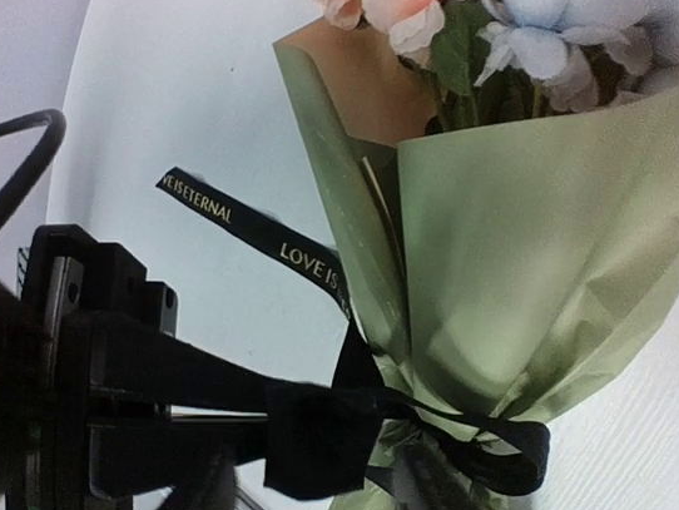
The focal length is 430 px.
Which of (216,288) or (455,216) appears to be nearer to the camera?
(455,216)

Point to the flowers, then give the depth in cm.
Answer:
(511, 8), 12.8 cm

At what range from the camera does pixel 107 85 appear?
0.41 metres

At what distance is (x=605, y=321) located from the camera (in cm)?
12.9

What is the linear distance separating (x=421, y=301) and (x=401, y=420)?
68 millimetres

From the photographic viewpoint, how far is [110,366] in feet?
0.31

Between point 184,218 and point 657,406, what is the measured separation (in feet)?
1.17

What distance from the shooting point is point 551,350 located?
0.15 m

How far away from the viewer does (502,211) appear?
125 millimetres

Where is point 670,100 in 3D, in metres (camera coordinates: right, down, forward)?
(0.081, -0.036, 0.079)

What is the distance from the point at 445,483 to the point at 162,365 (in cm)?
7.2

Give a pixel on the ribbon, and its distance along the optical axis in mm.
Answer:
(251, 228), 302 mm

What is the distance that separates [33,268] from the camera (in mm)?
102

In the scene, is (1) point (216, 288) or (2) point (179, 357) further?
(1) point (216, 288)

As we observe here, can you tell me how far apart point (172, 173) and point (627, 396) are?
365 mm

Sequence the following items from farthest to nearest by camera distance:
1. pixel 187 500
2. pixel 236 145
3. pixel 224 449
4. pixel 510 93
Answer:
1. pixel 236 145
2. pixel 510 93
3. pixel 224 449
4. pixel 187 500

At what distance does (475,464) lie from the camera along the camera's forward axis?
0.18 meters

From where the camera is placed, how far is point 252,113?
293mm

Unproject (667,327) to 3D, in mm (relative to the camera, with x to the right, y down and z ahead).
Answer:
(160, 36, 168)
